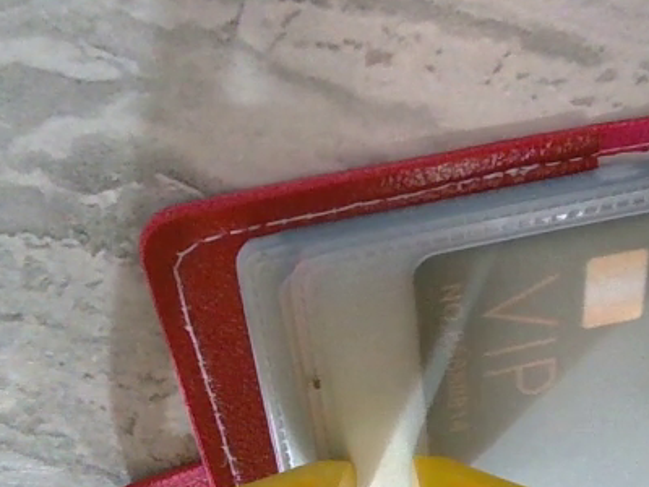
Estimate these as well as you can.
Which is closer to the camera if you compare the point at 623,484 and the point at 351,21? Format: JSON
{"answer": "point at 351,21"}
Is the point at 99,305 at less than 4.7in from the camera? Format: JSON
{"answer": true}
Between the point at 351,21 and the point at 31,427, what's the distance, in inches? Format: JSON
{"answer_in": 2.6}
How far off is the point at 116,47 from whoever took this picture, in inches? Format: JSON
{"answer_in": 2.6}
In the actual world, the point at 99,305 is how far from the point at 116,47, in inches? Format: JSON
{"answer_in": 1.2}
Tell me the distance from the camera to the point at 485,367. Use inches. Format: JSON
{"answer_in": 3.4}
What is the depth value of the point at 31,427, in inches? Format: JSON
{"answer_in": 3.4}
